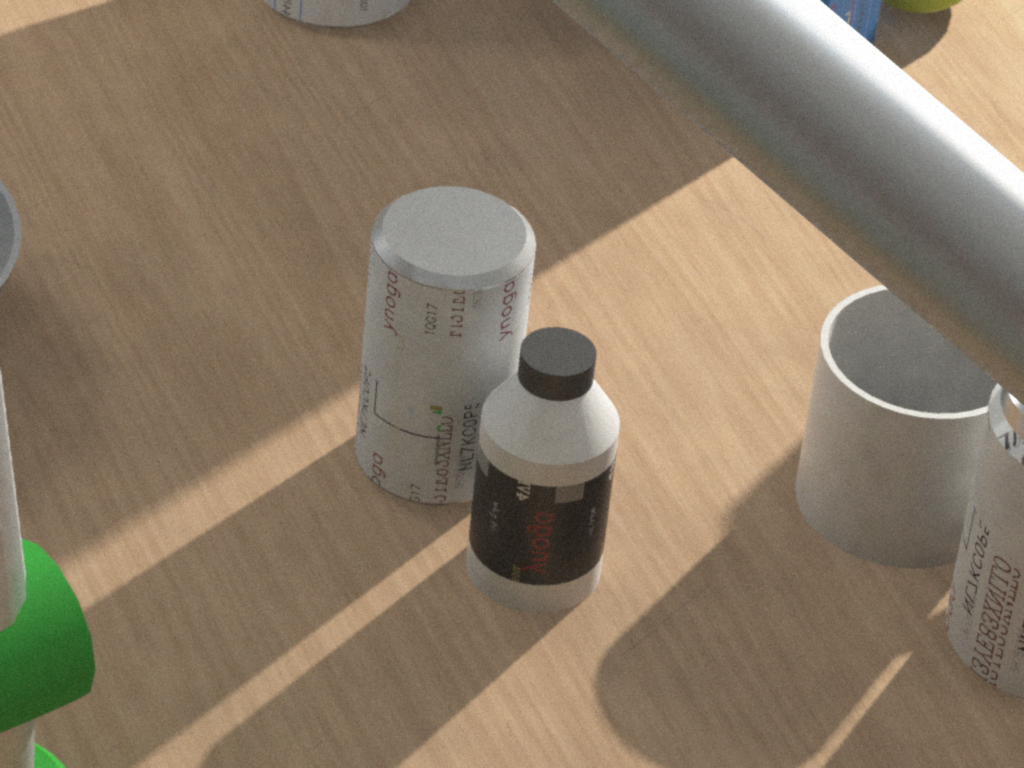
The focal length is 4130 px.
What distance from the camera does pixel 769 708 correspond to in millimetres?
1633

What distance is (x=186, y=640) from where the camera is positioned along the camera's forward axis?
163.5cm

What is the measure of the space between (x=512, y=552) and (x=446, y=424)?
0.06 metres

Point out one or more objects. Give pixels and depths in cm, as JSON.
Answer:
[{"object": "bottle", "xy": [543, 478], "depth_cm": 161.8}]

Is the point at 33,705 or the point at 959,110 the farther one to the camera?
the point at 959,110

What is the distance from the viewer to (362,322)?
1.80 meters

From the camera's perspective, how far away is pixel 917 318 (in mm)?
1725

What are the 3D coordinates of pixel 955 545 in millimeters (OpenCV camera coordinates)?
(183, 67, 1701)

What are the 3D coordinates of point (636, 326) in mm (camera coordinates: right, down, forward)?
(55, -25, 1810)

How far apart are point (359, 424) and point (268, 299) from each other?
0.385 feet

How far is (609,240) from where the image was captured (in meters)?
1.85

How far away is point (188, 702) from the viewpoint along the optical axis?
5.277 feet

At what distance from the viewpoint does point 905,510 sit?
1683 mm

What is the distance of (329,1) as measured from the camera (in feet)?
6.38

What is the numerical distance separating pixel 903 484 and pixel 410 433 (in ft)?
0.66

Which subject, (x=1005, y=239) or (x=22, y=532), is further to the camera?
(x=22, y=532)

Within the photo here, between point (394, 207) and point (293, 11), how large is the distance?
1.040 ft

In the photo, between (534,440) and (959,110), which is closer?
(534,440)
